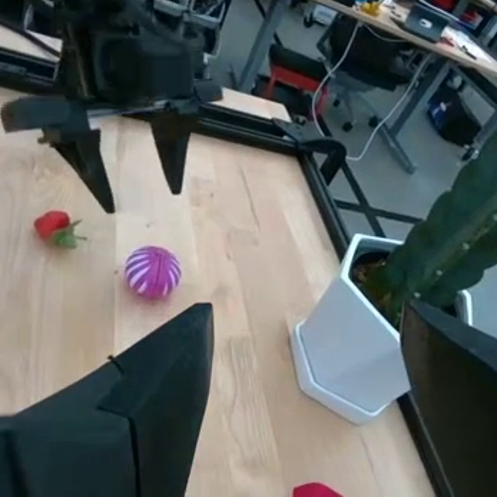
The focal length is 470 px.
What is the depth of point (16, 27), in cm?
72.4
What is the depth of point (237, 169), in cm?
70.3
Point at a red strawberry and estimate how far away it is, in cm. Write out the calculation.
Pixel: (53, 225)
Edges: (44, 213), (77, 246)
Size in pixels = sqrt((77 - 44)**2 + (246 - 213)**2) = 47 px
Actual size ~ 4.4 cm
Distance from the camera = focal length * actual size / size in pixels = 470 * 4.4 / 47 = 44.0 cm
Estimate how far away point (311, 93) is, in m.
3.04
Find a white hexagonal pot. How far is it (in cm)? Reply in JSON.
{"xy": [350, 365], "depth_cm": 41.1}
